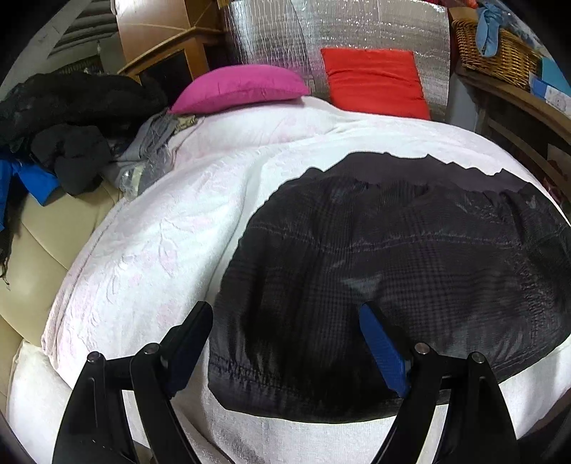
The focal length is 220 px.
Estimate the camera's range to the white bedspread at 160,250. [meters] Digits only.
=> 0.288
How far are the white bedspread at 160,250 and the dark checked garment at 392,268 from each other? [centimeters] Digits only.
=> 29.9
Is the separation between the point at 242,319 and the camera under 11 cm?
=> No.
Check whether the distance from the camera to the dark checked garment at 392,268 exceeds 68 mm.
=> Yes.
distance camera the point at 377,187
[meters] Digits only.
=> 0.212
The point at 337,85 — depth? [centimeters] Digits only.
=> 63.5
